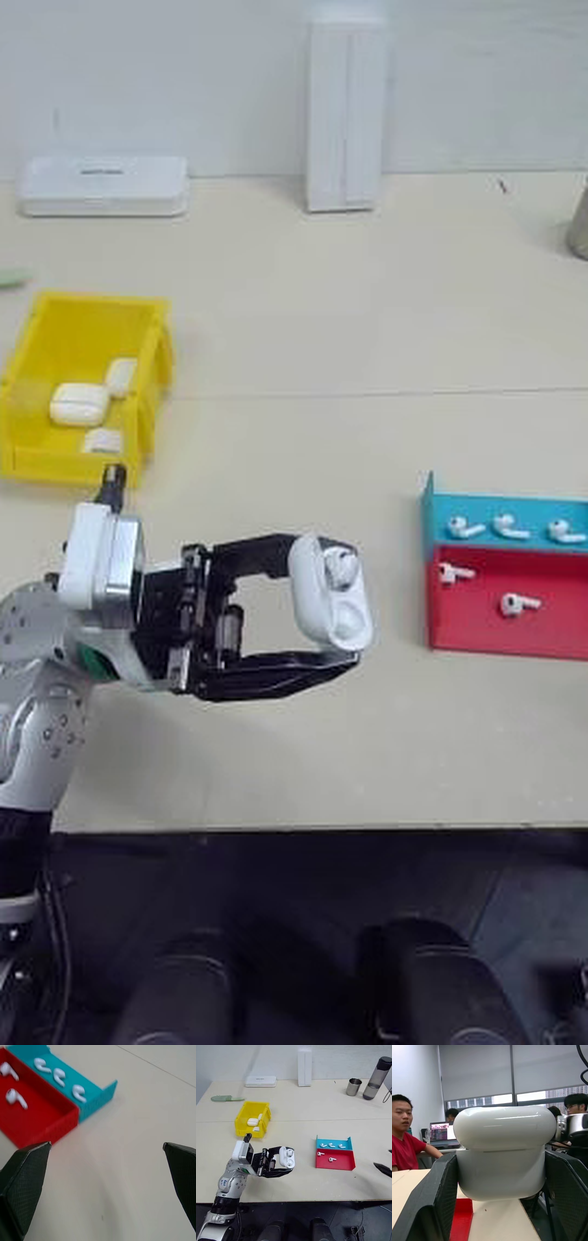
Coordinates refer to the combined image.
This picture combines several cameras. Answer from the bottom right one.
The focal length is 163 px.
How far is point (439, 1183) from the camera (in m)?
0.07
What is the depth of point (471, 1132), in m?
0.08
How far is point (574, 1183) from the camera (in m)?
0.07
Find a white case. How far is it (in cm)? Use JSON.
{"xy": [504, 1151], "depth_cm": 8.6}
